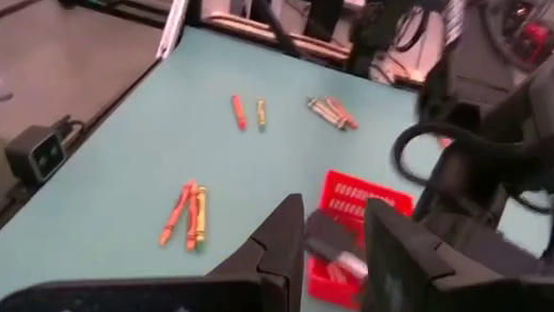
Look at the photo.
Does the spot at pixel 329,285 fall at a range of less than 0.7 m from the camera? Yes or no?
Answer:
yes
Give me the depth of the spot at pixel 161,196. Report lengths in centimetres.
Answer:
It's roughly 42.1 cm from the lens.
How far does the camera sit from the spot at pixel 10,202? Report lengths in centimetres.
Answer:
The camera is 37.8 cm from the spot at pixel 10,202.
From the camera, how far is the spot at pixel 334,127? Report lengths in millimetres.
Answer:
604 mm, roughly.
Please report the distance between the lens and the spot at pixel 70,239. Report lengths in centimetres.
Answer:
36.0 cm.
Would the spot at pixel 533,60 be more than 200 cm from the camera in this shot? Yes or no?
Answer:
yes
